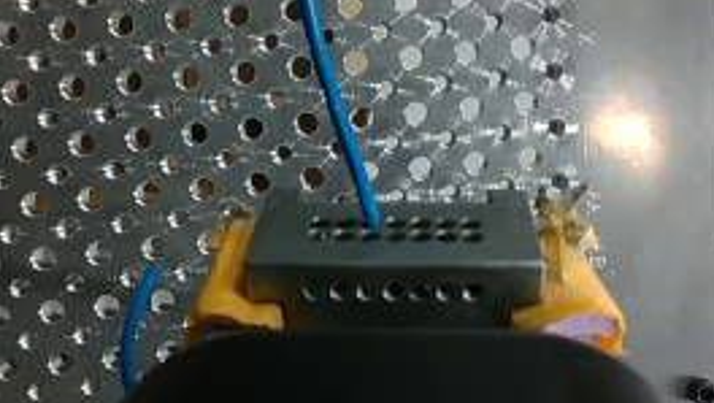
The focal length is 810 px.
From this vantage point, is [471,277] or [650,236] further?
[650,236]

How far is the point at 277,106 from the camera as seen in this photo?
30.5cm

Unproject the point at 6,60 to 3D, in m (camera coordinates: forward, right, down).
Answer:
(0.302, -0.126, -0.051)

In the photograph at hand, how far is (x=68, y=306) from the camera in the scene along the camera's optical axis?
31.5 cm

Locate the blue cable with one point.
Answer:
[328, 68]

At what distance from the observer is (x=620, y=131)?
0.994 ft

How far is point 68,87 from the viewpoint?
0.31 metres

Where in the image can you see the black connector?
(396, 252)

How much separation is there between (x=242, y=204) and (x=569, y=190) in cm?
12.4

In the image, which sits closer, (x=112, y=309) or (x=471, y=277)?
(x=471, y=277)

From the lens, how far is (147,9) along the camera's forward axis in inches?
11.77

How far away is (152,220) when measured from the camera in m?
0.31

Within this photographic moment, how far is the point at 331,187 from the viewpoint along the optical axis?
0.31 meters

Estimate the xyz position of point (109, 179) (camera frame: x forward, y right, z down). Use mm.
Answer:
(308, -92, -8)

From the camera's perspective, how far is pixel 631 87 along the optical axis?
0.30 meters

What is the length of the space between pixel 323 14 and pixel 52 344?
0.530ft

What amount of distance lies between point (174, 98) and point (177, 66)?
0.01m

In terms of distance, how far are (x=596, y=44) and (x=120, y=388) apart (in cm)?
22.3
